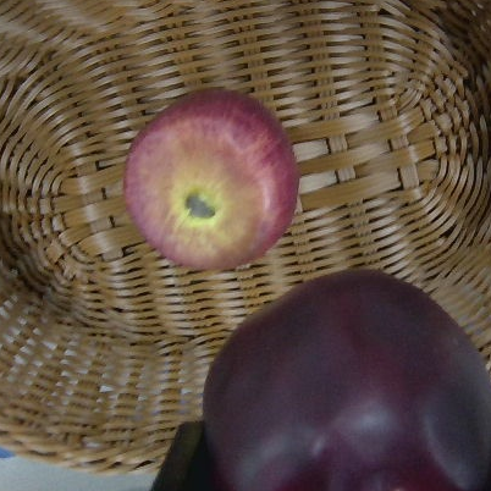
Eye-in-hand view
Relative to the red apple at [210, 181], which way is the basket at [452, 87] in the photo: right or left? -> right
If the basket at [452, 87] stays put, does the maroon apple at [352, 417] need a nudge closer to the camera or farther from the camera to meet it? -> farther
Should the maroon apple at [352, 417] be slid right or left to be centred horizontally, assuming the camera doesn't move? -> left
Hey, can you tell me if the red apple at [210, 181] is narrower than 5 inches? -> Yes
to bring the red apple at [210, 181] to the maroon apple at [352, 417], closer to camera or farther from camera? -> closer
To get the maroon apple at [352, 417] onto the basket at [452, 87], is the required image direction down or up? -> up
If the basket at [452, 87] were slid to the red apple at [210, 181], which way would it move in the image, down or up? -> down
